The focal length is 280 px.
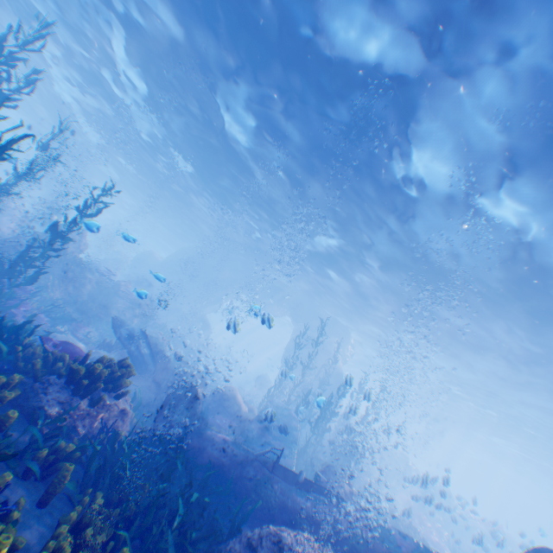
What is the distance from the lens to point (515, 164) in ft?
28.5

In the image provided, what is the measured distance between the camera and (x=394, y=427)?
10.0 meters

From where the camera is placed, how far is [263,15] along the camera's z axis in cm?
910

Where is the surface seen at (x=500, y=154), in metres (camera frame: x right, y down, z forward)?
(7.04, -3.84, 8.68)

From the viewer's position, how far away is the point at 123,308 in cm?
1833

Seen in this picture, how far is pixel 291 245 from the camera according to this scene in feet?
73.7

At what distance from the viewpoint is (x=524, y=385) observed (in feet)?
67.7

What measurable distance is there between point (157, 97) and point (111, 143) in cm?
1268

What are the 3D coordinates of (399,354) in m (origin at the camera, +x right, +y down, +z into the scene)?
(13.55, 8.61, 30.44)

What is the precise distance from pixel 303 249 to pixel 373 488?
659 inches

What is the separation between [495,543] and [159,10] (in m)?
26.0

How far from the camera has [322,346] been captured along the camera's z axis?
93.2ft

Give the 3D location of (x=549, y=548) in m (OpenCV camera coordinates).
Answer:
(5.98, 5.95, 6.05)

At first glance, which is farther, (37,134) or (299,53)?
(37,134)

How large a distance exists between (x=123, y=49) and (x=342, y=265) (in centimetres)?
1782

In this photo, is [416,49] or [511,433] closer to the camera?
[416,49]

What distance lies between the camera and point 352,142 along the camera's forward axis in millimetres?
11266

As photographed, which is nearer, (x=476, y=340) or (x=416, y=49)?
(x=416, y=49)

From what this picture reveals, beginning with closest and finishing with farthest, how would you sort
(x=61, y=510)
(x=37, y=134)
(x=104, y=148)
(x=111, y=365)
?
1. (x=61, y=510)
2. (x=111, y=365)
3. (x=104, y=148)
4. (x=37, y=134)

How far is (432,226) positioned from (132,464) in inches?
538

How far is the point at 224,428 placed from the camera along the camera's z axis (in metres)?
12.1

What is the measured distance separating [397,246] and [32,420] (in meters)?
15.6

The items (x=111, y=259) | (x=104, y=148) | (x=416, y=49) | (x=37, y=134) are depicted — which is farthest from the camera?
(x=37, y=134)
